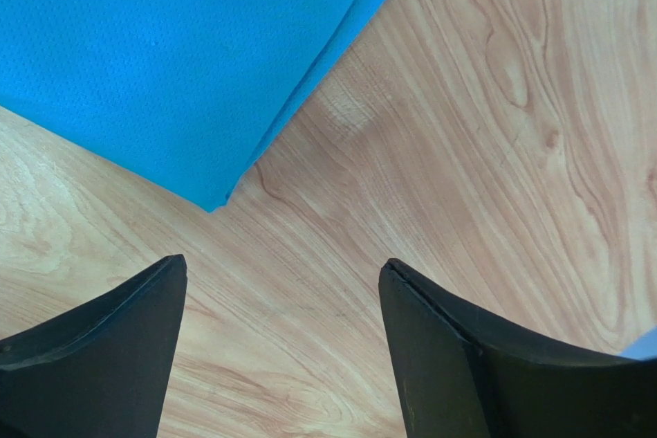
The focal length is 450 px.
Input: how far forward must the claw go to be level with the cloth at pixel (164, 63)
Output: 0.049 meters
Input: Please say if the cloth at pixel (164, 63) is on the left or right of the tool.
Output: left
